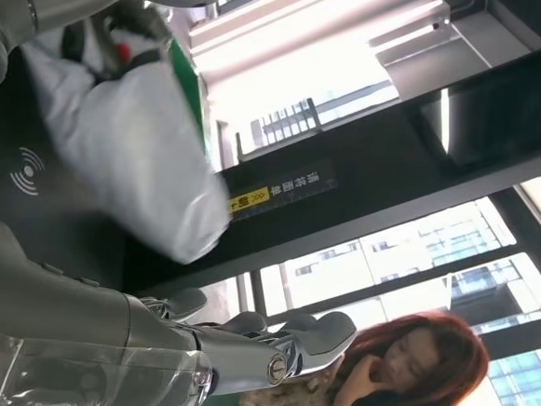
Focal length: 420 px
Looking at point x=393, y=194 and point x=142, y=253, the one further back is point x=142, y=253.
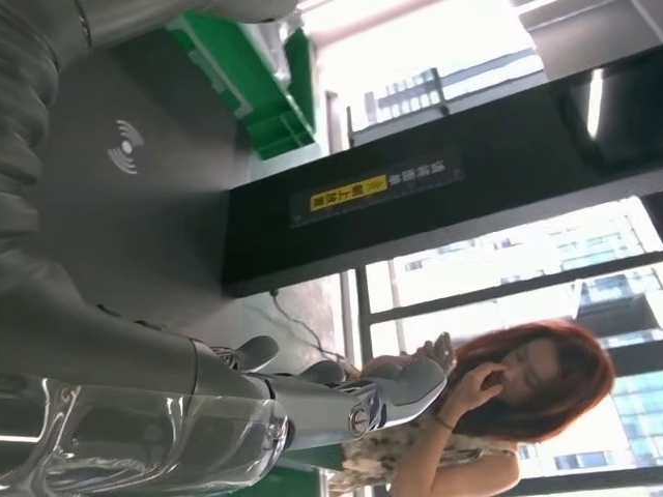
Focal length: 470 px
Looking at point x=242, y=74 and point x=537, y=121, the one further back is point x=242, y=74.
